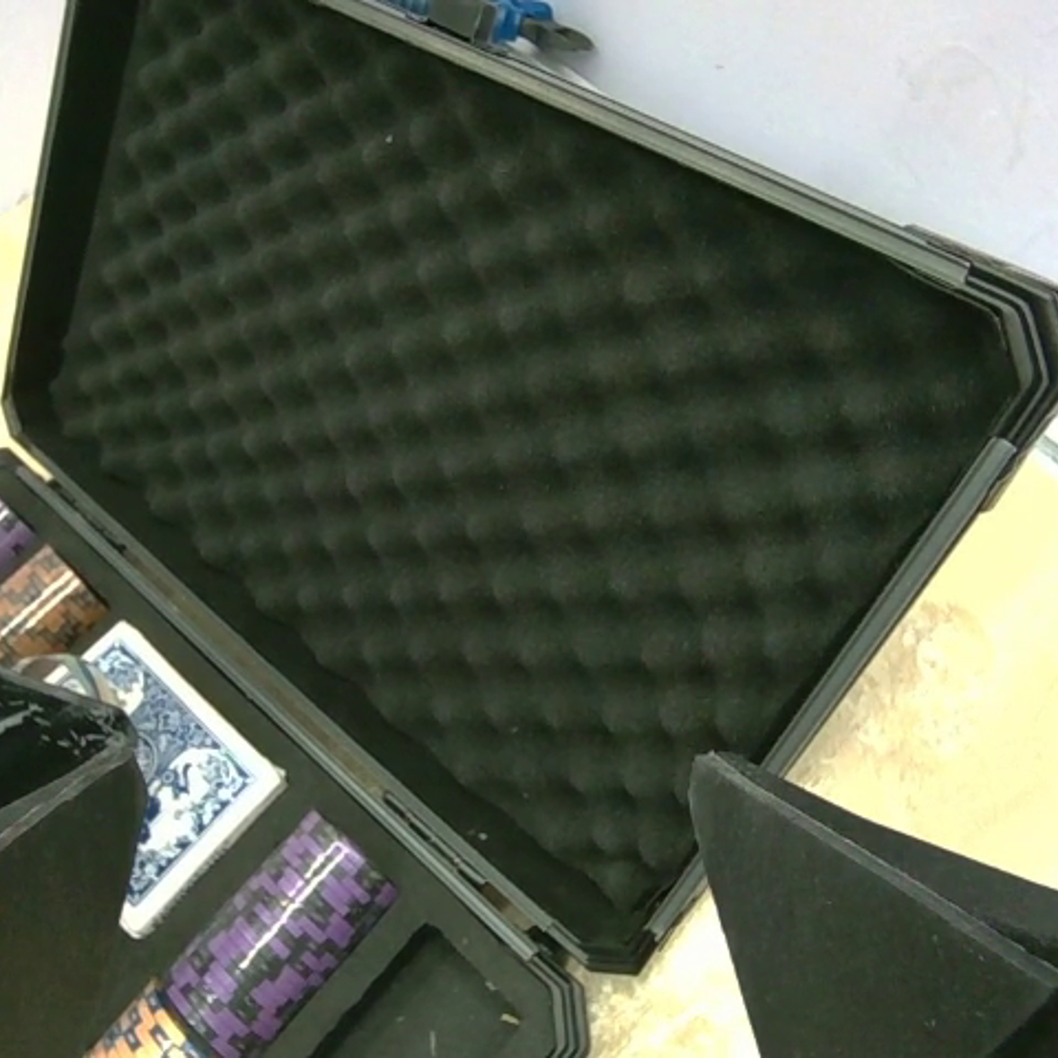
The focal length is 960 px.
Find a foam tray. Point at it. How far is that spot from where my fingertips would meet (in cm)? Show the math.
Where the fingertips would meet: at (416, 777), depth: about 14.6 cm
Foam tray: at (534, 424), depth: about 27.7 cm
Forward = object depth - fingertip depth = 27.7 - 14.6 = 13.1 cm
Right of the fingertips: about 3.2 cm
Down from the fingertips: about -7.0 cm
Distance = sqrt(forward^2 + right^2 + down^2) = sqrt(13.1^2 + 3.2^2 + (-7.0)^2) = 15.2 cm
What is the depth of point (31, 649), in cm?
35.0
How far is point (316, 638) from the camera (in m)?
0.340
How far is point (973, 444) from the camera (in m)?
0.204
